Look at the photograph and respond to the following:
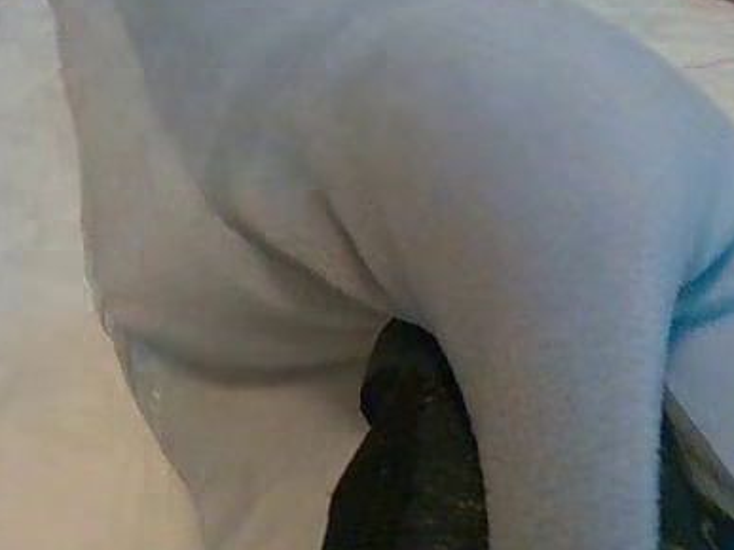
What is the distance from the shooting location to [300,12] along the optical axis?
5.26 inches

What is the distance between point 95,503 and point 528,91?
0.30 m

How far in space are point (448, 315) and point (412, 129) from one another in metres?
0.02

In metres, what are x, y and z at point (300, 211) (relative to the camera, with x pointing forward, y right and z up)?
(0.104, -0.009, 0.008)

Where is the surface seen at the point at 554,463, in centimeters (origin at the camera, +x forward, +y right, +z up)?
(5.8, 1.4, -1.5)

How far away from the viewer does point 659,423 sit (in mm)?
60

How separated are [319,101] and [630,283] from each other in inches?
2.19

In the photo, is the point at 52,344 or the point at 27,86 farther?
the point at 27,86

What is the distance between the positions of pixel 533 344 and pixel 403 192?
1.04 inches

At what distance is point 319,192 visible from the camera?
0.10m

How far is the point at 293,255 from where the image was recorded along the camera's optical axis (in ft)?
0.36

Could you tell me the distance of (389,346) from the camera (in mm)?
78

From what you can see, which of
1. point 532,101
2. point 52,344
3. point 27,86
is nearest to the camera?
point 532,101

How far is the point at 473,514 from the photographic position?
5.9cm

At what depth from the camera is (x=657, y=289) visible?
64 millimetres

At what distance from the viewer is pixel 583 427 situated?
59mm

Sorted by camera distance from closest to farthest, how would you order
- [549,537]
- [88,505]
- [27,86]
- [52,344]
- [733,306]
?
[549,537] → [733,306] → [88,505] → [52,344] → [27,86]

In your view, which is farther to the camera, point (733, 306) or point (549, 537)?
point (733, 306)

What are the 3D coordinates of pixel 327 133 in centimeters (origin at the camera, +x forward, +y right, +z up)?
(10.0, -0.5, 1.8)

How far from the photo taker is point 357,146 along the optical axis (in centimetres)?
9.2

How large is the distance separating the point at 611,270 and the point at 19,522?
1.059ft

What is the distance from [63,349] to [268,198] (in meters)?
0.33

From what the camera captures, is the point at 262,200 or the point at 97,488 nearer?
the point at 262,200
